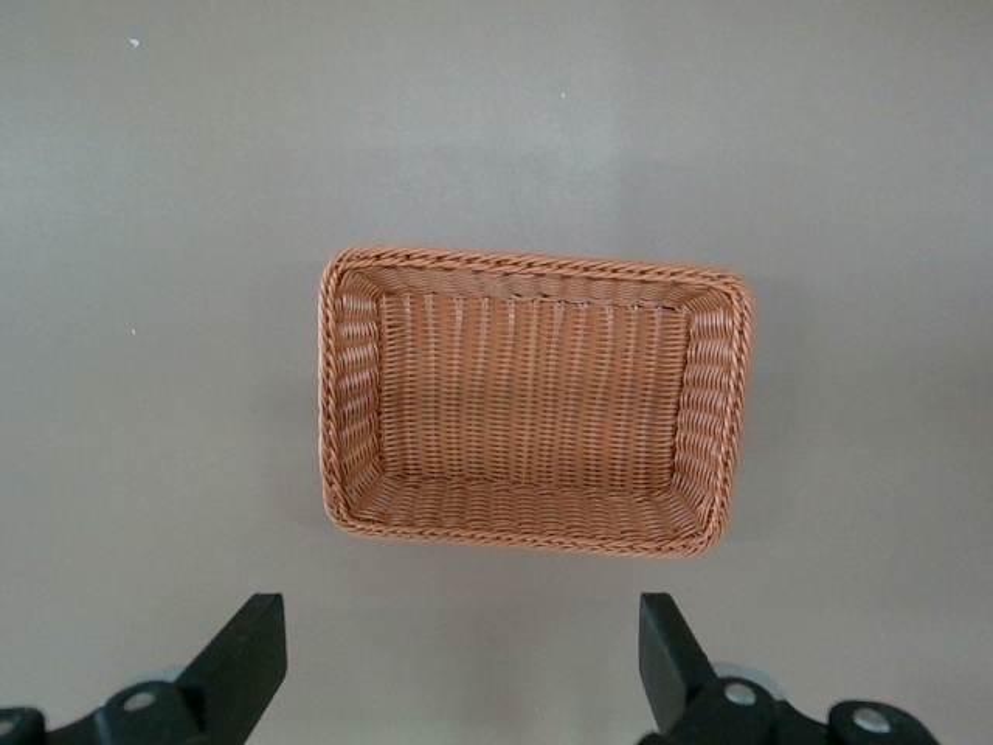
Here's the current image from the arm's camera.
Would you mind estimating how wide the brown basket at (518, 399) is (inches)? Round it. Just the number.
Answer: 9
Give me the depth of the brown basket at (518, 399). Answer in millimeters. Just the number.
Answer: 544
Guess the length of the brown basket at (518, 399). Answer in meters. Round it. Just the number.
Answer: 0.34
